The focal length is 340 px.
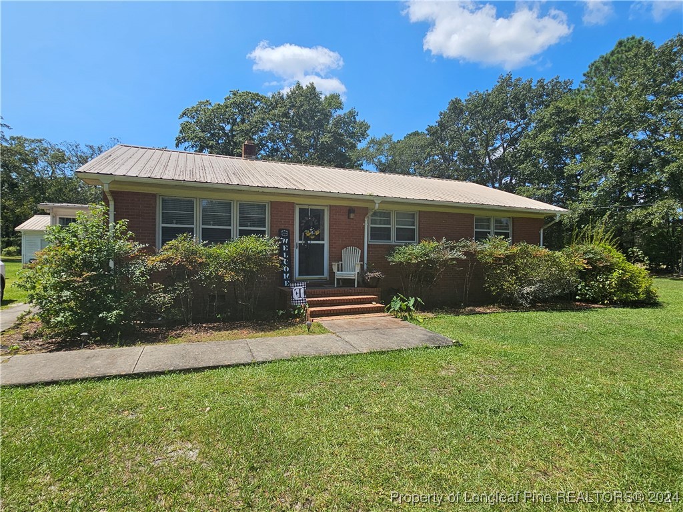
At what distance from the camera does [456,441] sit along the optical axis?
2.69 m

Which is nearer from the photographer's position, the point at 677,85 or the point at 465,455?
the point at 465,455

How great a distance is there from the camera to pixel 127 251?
19.8 feet

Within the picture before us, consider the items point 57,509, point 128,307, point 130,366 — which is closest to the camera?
point 57,509

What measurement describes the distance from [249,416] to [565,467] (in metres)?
2.51

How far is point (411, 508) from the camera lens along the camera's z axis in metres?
2.03

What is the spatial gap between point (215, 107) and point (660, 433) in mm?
35230

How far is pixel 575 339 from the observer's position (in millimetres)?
5938

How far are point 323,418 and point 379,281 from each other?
19.2 feet

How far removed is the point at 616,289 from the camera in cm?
979

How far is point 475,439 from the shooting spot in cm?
273

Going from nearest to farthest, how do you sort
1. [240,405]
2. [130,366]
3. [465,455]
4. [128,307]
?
[465,455], [240,405], [130,366], [128,307]

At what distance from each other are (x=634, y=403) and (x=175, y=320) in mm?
7182

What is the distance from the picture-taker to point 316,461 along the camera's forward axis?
2.43 meters

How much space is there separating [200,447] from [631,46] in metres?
34.6

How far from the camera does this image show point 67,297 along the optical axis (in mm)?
5340

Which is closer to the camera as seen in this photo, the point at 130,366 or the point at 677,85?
the point at 130,366

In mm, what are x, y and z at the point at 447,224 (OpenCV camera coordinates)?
(3322, -996, 10570)

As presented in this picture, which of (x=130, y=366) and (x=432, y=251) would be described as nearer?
(x=130, y=366)

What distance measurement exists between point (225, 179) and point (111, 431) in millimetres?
6214

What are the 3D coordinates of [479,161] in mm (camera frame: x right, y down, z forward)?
(13181, -9052, 32031)

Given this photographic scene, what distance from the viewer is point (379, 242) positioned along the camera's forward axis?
32.5 feet

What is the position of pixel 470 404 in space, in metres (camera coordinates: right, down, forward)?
(1.28, 1.47, 3.33)
